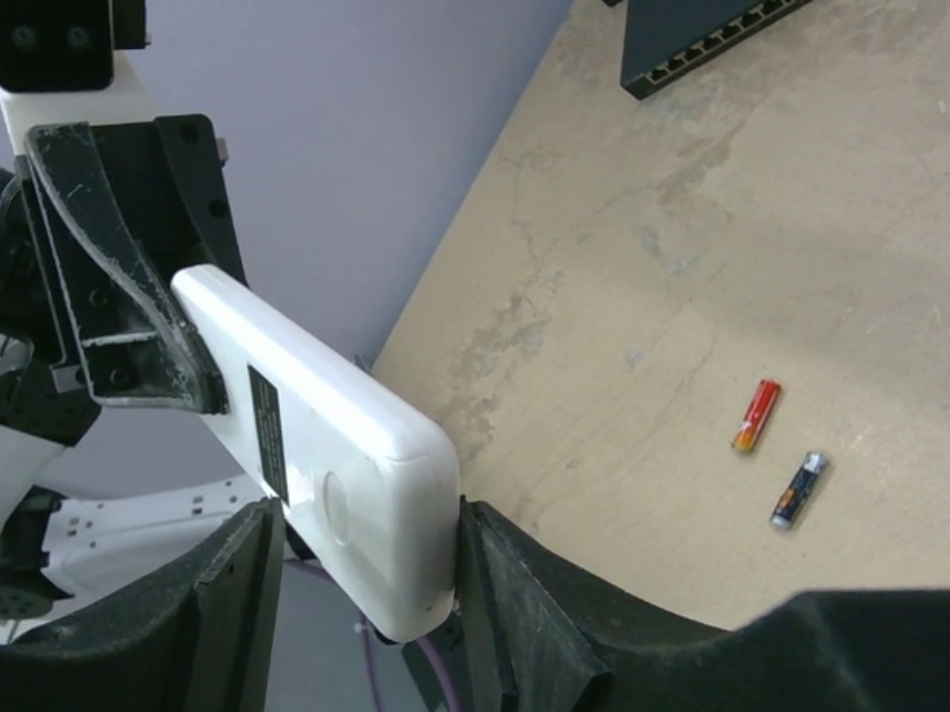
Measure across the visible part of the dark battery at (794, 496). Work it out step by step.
Real span ≈ 4.5 cm
Opposite edges: (776, 527), (821, 452)
Apparent span = √((821 − 776)² + (527 − 452)²) = 87 px
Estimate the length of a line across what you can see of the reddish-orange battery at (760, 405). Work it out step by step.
Real span ≈ 4.3 cm
Opposite edges: (740, 451), (772, 381)
Apparent span = √((772 − 740)² + (451 − 381)²) = 77 px
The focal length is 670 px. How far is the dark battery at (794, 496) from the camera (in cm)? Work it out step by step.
Depth = focal length × real span ÷ apparent span = 670 × 4.5 ÷ 87 = 34.7 cm
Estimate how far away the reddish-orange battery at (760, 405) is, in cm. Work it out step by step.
Depth = focal length × real span ÷ apparent span = 670 × 4.3 ÷ 77 = 37.4 cm
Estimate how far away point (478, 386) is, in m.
0.613
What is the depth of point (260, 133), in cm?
67.3
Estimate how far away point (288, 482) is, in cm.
17.2
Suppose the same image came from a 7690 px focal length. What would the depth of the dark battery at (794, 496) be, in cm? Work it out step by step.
Depth = focal length × real span ÷ apparent span = 7690 × 4.5 ÷ 87 = 397.8 cm
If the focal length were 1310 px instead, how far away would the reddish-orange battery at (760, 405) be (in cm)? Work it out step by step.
Depth = focal length × real span ÷ apparent span = 1310 × 4.3 ÷ 77 = 73.2 cm
